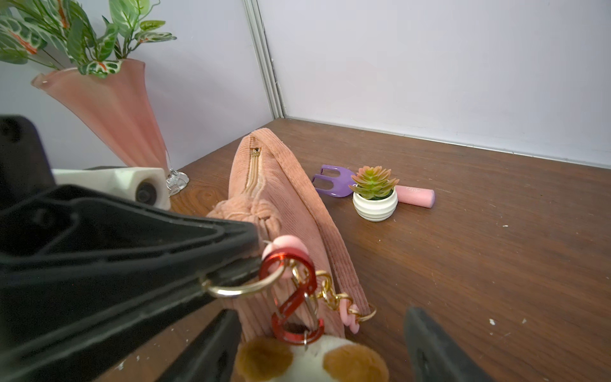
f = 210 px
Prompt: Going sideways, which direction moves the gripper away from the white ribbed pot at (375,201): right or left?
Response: left

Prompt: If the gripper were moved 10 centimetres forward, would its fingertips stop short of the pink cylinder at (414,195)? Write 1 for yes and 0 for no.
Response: 1

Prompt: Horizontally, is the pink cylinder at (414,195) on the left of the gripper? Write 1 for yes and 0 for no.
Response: 0

